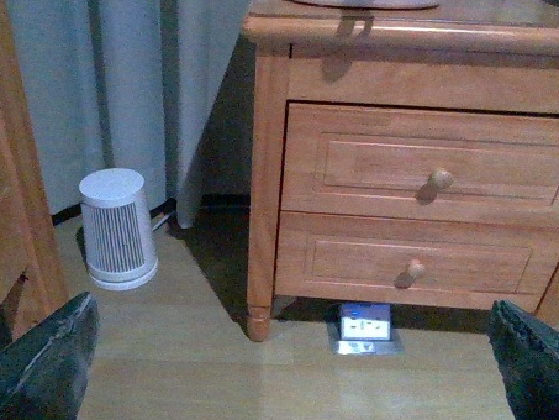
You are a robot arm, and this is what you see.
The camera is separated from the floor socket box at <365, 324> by 80.7 cm.
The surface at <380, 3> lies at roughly 56.7 cm from the camera.
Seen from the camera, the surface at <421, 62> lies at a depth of 55.8 cm.
